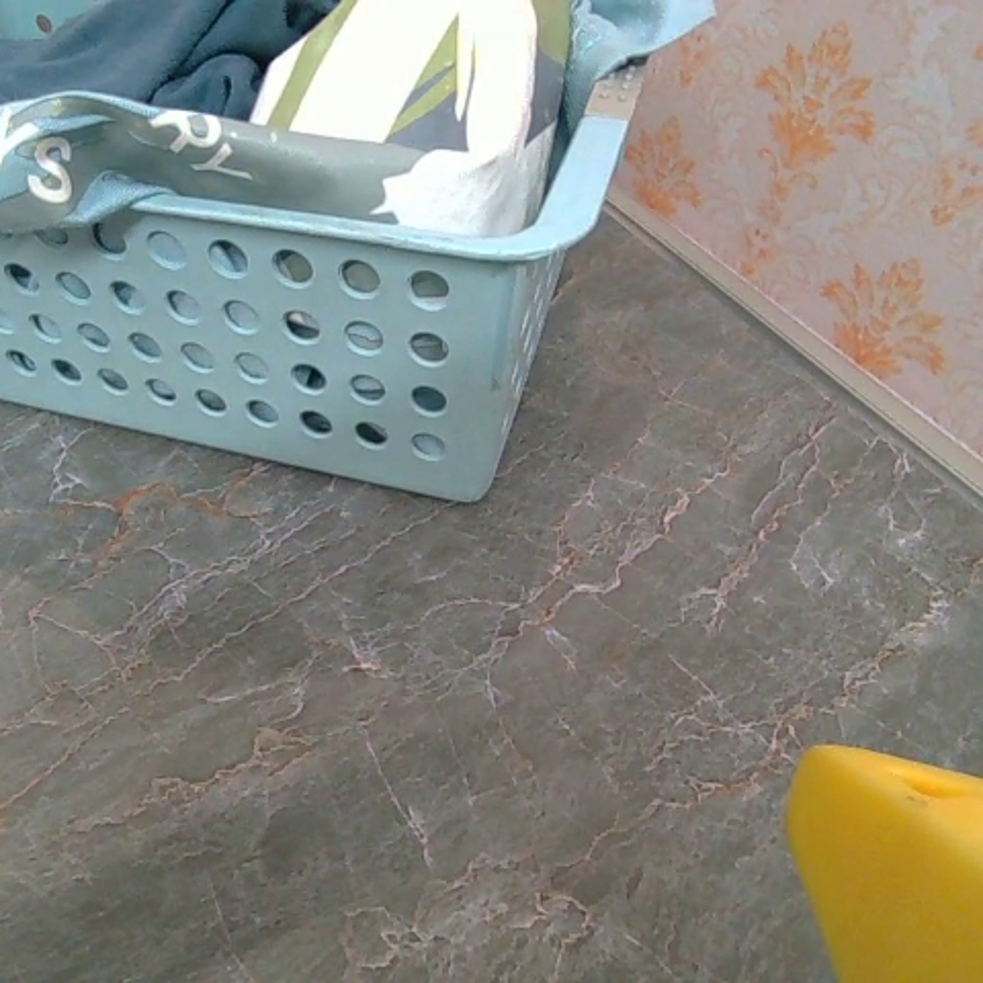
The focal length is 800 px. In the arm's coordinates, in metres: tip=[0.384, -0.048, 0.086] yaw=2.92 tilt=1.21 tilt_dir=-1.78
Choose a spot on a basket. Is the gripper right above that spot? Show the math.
Basket: pixel (351, 349)
Where the gripper would land: (408, 945)
Gap right in the image ~ -0.010 m
Gap up in the image ~ 0.106 m
Image right, in the arm's axes = (cos(yaw), sin(yaw)) = (cos(2.92), sin(2.92)) = (-0.976, 0.220)
Image up, in the arm's axes = (-sin(yaw), cos(yaw)) = (-0.220, -0.976)
Move = gap right * image right + gap up * image up = -0.010 * (-0.976, 0.220) + 0.106 * (-0.220, -0.976) = (-0.014, -0.106) m
Goal = tip + move = (0.384, -0.048) + (-0.014, -0.106) = (0.370, -0.154) m
Distance to move = sqrt((-0.014)**2 + (-0.106)**2) = 0.107 m
Lined up (within 0.02 m)? 0.107 >= 0.02, so no
